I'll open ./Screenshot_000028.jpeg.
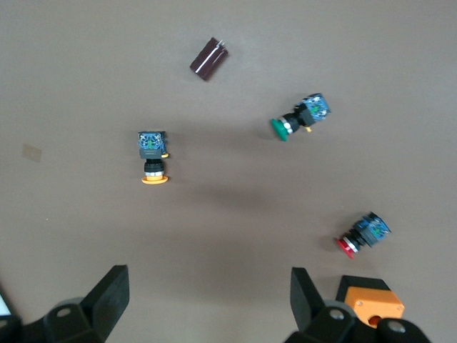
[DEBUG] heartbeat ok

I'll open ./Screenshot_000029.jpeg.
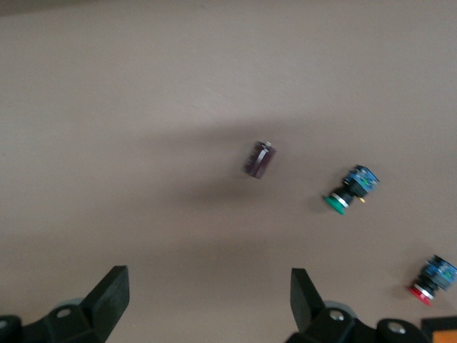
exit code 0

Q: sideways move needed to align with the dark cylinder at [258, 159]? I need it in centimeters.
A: Right by 5.6 centimetres
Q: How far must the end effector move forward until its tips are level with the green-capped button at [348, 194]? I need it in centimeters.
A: About 26.3 centimetres
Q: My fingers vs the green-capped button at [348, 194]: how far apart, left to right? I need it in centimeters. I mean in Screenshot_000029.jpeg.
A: Right by 19.6 centimetres
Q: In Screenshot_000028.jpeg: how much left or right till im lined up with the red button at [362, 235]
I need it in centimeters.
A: Right by 22.5 centimetres
